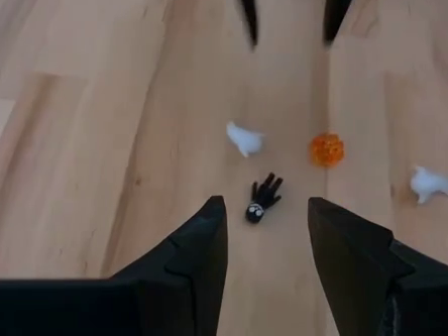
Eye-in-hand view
If a robot sorting these two by position mixed up its rule and ordered them right-to-left instead of left-to-right, which comes first, the white ghost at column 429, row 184 or the orange pumpkin?
The white ghost.
Copying the photo's arrangement of the white ghost and the black spider onto a shelf, which side would the black spider occupy, right or left?
Left.
If someone blew on the orange pumpkin from the side facing the middle of the photo, which way would it drift in the image, left or right?
Right.
